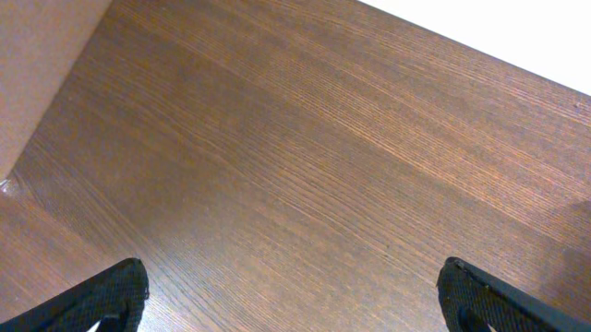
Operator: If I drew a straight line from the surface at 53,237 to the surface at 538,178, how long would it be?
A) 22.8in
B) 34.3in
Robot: A) 22.8in
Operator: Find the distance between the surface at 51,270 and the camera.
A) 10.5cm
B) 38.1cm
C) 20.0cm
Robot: B) 38.1cm
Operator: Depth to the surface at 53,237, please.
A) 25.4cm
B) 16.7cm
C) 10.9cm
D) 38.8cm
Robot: D) 38.8cm
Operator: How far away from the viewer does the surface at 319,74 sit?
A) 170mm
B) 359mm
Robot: B) 359mm
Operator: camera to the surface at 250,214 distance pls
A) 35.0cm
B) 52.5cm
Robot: A) 35.0cm
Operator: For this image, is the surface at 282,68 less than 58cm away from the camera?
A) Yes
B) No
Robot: A) Yes
